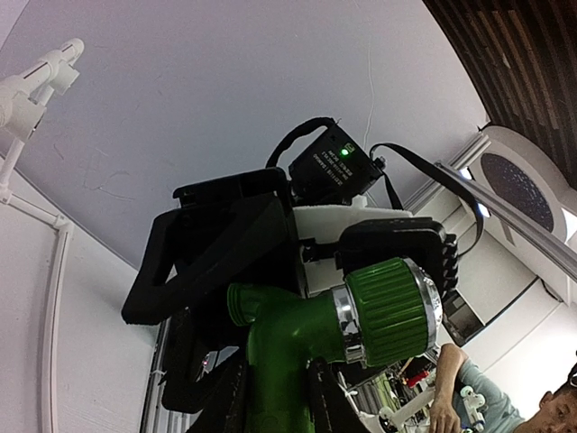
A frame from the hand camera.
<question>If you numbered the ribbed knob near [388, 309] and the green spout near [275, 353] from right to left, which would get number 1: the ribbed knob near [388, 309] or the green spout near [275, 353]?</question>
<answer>The ribbed knob</answer>
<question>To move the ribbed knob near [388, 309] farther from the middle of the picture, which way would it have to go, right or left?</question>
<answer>Right</answer>
